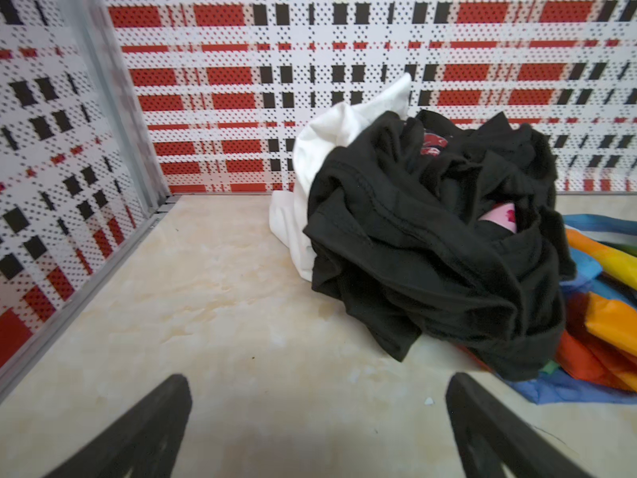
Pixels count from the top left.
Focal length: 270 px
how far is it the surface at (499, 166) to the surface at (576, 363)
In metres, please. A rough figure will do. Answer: 0.15 metres
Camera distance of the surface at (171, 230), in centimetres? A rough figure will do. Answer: 38 centimetres
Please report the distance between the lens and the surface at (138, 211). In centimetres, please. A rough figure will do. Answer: 48 centimetres
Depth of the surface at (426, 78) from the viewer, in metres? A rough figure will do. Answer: 0.42 metres
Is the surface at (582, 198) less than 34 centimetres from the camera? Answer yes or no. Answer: no
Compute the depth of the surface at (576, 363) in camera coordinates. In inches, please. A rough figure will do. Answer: 8 inches
